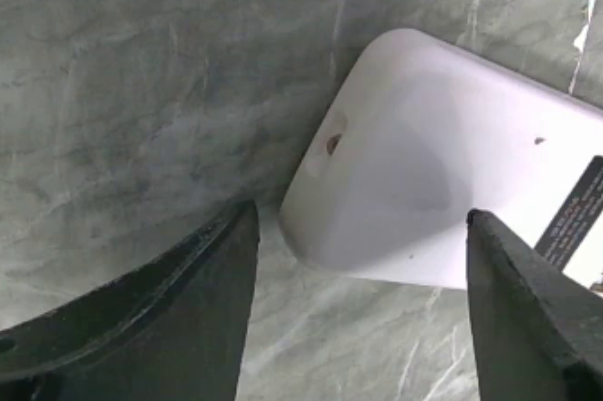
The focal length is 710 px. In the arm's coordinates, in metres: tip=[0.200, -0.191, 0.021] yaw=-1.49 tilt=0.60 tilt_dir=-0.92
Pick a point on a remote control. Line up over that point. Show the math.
Remote control: at (445, 150)
Going straight down, the gripper lands at: (361, 222)
Error right in the image ≈ 0.016 m
Error up in the image ≈ 0.016 m
Image right, in the arm's axes = (cos(yaw), sin(yaw)) = (cos(-1.49), sin(-1.49)) = (0.081, -0.997)
Image up, in the arm's axes = (-sin(yaw), cos(yaw)) = (0.997, 0.081)
Move = error right × image right + error up × image up = 0.016 × (0.081, -0.997) + 0.016 × (0.997, 0.081) = (0.017, -0.015) m
Target = tip + move = (0.200, -0.191) + (0.017, -0.015) = (0.217, -0.206) m
Distance to move = √(0.017² + (-0.015)²) = 0.023 m
Already lined up (within 0.02 m)? 0.023 ≥ 0.02, so no
